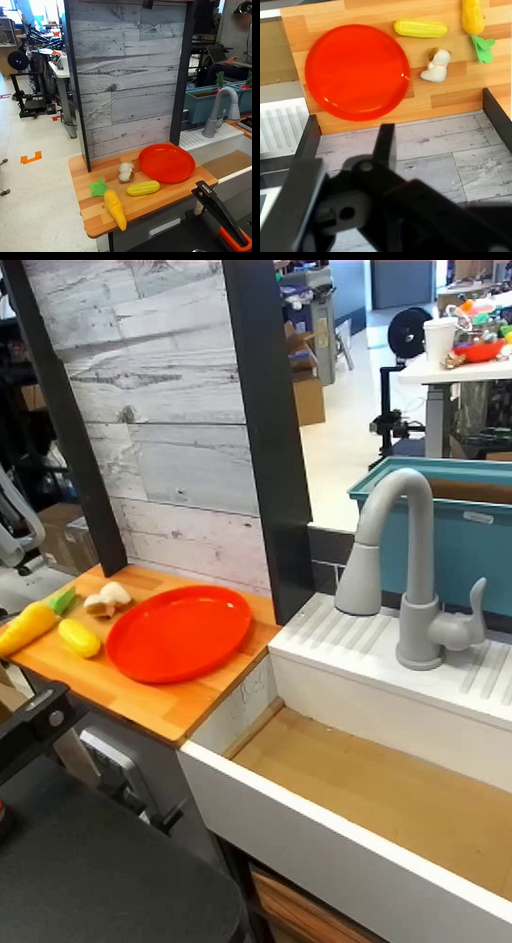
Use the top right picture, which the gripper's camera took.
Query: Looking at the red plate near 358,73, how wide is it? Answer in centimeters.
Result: That'd be about 18.8 cm.
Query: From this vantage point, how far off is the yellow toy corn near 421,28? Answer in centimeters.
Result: The camera is 52.7 cm from the yellow toy corn near 421,28.
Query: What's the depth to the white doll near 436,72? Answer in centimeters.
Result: Somewhere near 56.2 cm.
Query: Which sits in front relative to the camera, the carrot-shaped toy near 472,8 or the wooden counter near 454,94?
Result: The carrot-shaped toy, by the look of it.
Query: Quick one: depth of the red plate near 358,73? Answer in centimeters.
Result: 57.1 cm from the camera.
